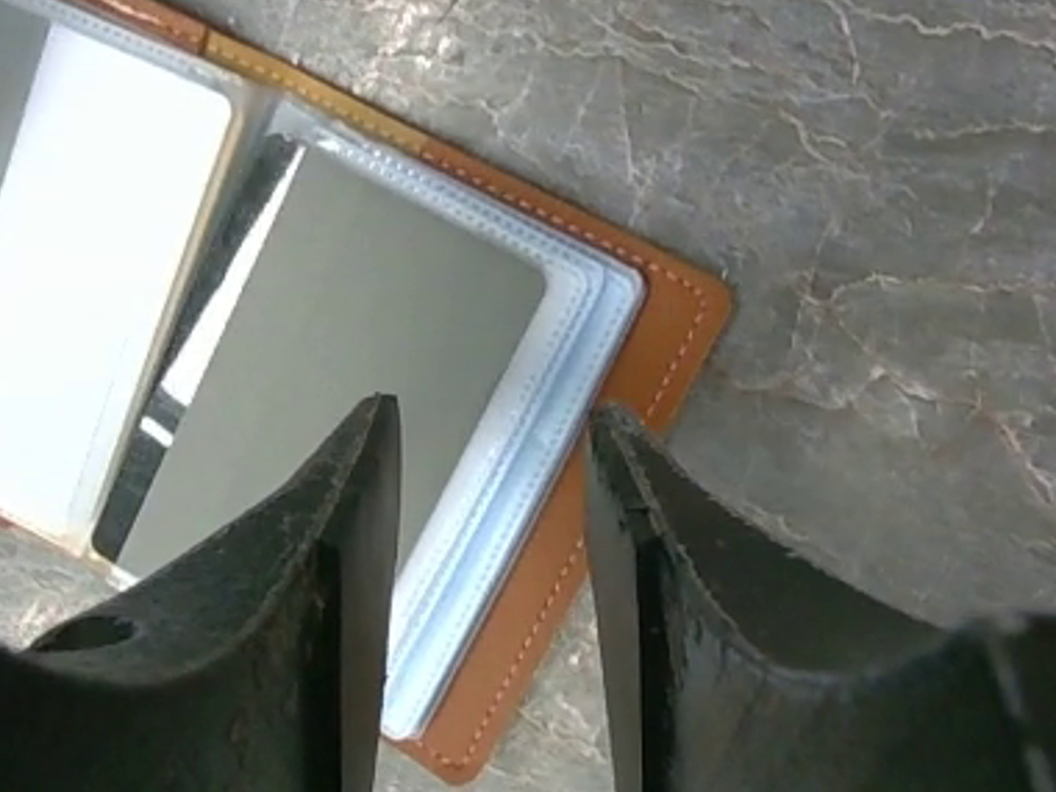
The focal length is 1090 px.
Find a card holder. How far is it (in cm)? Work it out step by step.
Pixel: (109, 201)
Opposite edges: (100, 558), (333, 91)
Apparent size = √((333 - 100)² + (558 - 91)²) = 522 px
Physical size ≈ 9.6 cm
Depth = focal length × physical size / apparent size = 1090 × 9.6 / 522 = 20.0 cm
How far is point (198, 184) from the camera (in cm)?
18.8
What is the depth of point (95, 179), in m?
0.191
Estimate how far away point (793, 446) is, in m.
0.184
